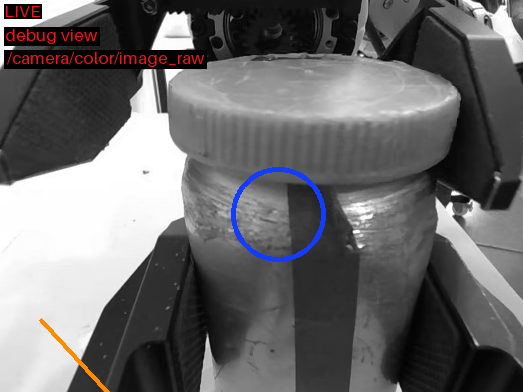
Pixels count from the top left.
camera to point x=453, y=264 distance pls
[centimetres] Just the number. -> 6.9
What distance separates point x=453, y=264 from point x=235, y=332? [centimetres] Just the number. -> 4.1
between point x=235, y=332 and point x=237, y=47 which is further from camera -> point x=237, y=47
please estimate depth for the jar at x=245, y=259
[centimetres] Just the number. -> 6.2
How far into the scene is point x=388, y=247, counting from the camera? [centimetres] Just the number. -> 6.0
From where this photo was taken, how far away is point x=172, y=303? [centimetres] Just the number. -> 6.2
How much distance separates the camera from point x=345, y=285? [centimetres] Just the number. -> 6.0
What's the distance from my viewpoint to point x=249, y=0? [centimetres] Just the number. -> 11.3
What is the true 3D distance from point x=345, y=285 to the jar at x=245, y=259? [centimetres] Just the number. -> 1.6
